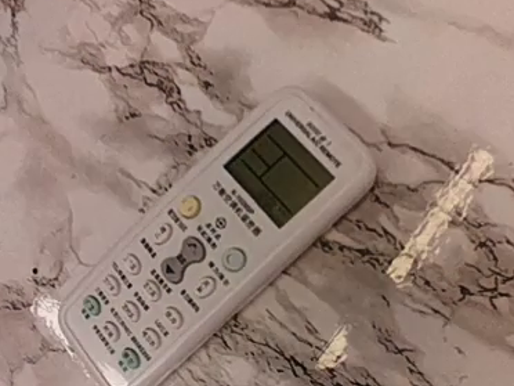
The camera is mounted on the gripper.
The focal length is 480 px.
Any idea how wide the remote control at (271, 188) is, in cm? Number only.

4.8

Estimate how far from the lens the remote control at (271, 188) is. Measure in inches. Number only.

6.4

